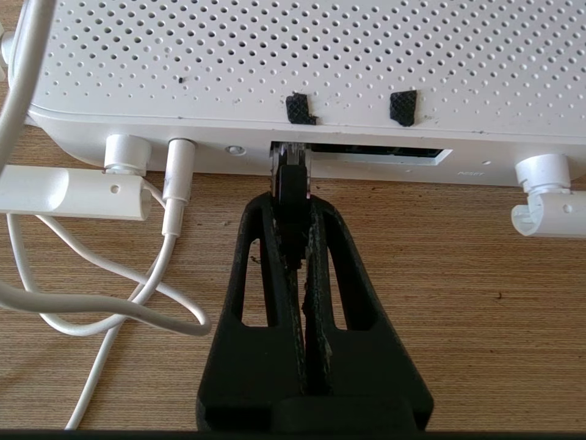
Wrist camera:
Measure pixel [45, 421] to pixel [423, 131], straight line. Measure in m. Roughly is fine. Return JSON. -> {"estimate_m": 0.15}
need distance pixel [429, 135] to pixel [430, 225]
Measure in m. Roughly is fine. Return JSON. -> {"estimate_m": 0.05}
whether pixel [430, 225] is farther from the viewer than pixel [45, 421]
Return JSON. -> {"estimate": true}
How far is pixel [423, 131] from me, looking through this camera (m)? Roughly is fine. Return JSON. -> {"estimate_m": 0.12}
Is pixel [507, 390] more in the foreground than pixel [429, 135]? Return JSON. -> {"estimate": false}
